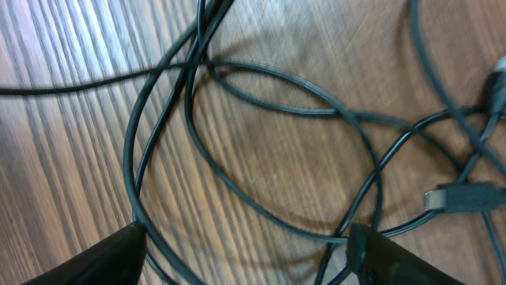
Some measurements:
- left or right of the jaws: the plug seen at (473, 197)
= right
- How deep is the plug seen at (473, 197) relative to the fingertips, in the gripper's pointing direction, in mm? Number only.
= 25
